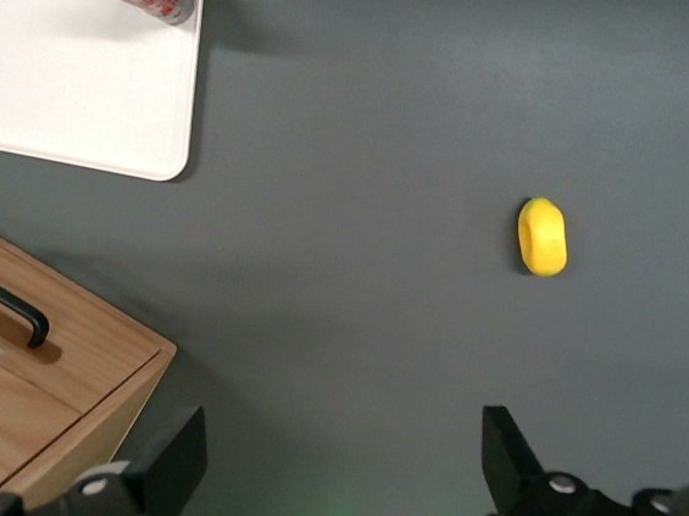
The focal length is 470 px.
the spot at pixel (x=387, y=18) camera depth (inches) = 19
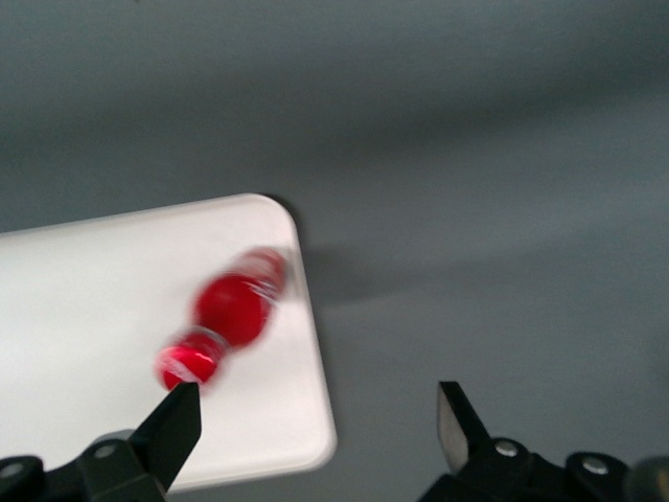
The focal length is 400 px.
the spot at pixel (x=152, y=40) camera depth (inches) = 13
